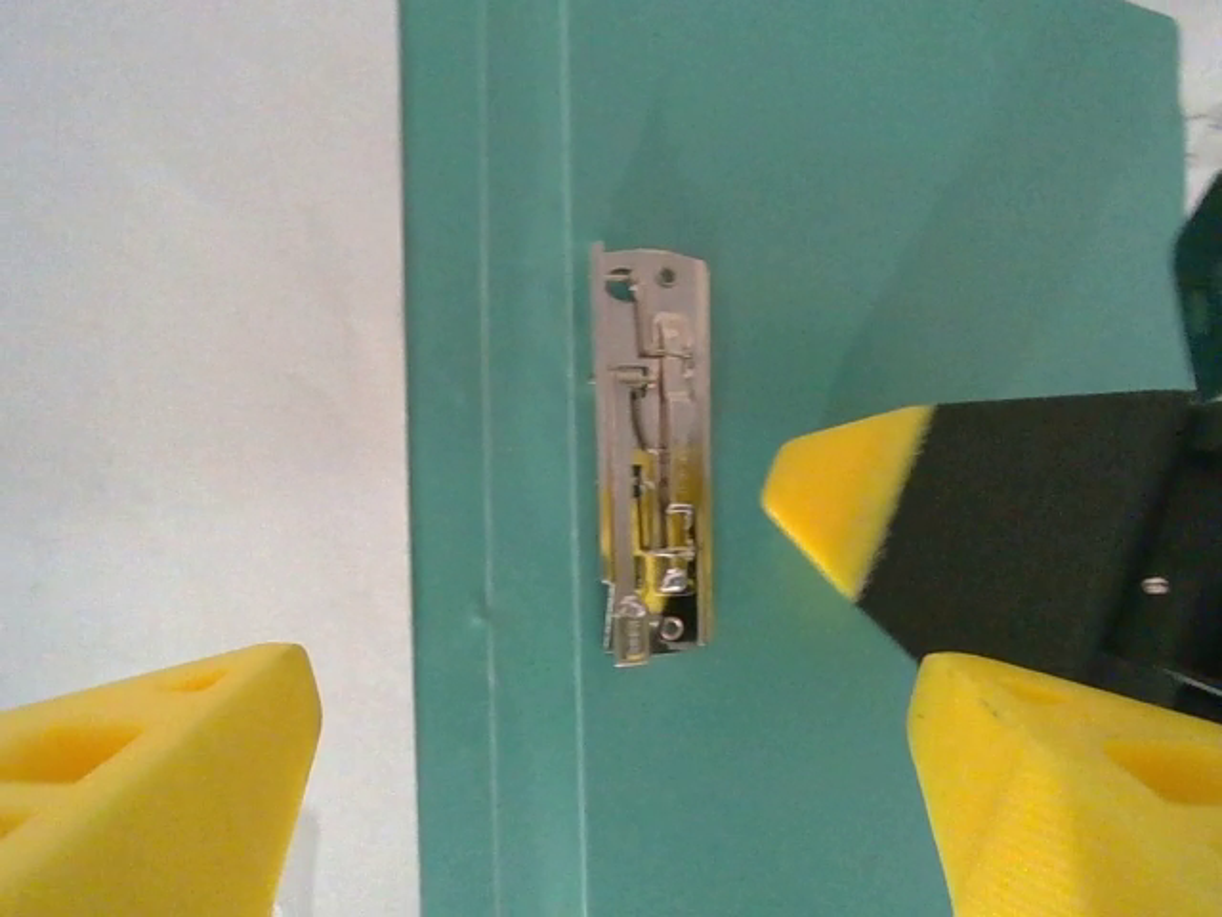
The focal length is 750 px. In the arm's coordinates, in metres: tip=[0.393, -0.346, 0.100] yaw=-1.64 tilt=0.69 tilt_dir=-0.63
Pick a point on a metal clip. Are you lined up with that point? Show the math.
Metal clip: at (653, 459)
Spot straight below the gripper: (474, 602)
Gap right in the image ≈ 0.043 m
Gap up in the image ≈ 0.033 m
Image right, in the arm's axes = (cos(yaw), sin(yaw)) = (cos(-1.64), sin(-1.64)) = (-0.069, -0.998)
Image up, in the arm's axes = (-sin(yaw), cos(yaw)) = (0.998, -0.069)
Move = gap right × image right + gap up × image up = 0.043 × (-0.069, -0.998) + 0.033 × (0.998, -0.069) = (0.030, -0.045) m
Goal = tip + move = (0.393, -0.346) + (0.030, -0.045) = (0.423, -0.391) m
Length of the move = √(0.030² + (-0.045)²) = 0.054 m
Lined up (within 0.02 m)? 0.054 ≥ 0.02, so no
